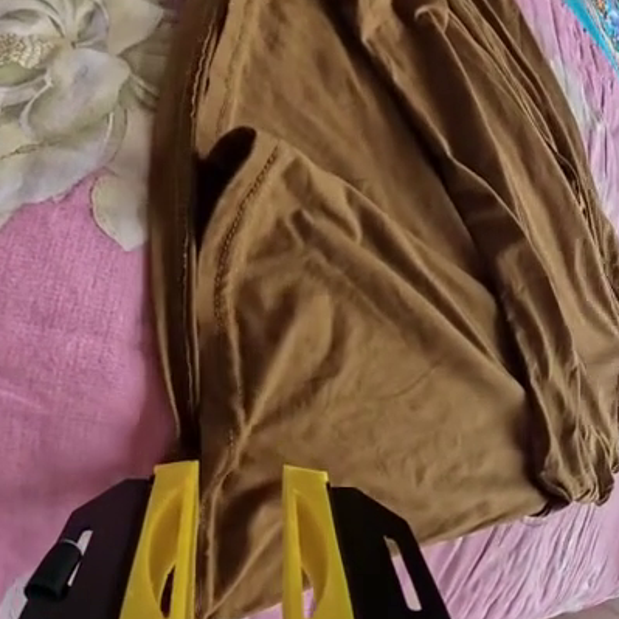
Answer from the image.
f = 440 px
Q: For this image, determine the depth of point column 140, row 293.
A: 16.0cm.
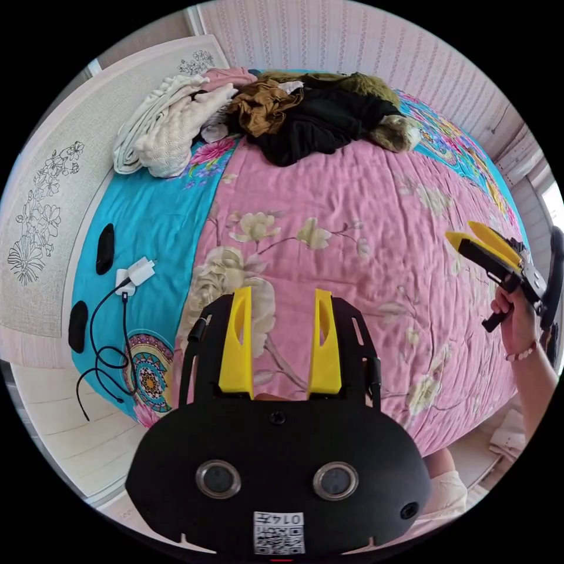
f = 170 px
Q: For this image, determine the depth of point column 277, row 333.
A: 20.9cm.
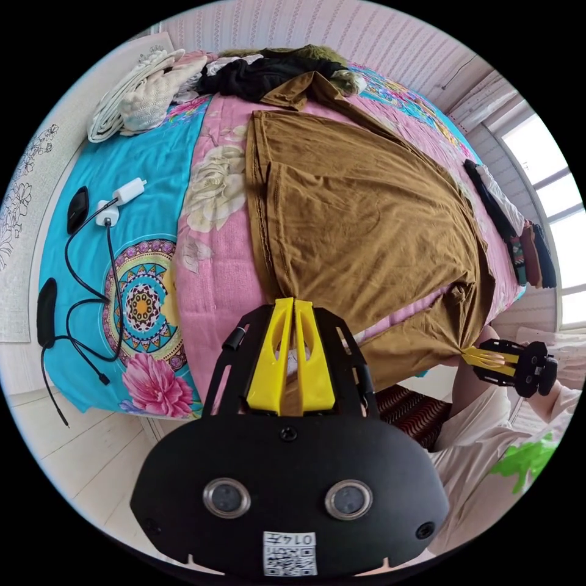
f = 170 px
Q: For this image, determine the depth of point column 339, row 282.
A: 19.2cm.
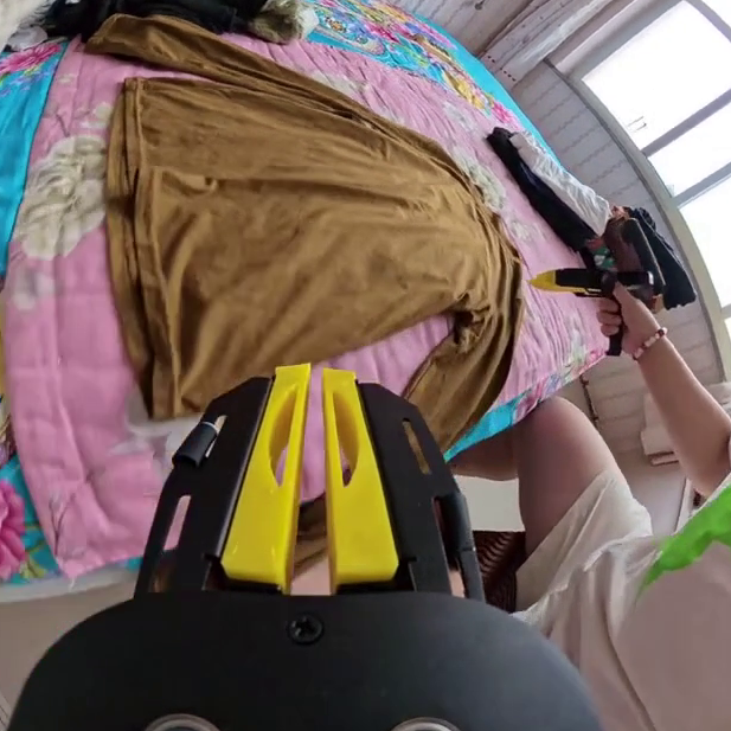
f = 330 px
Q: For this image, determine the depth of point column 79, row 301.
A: 18.5cm.
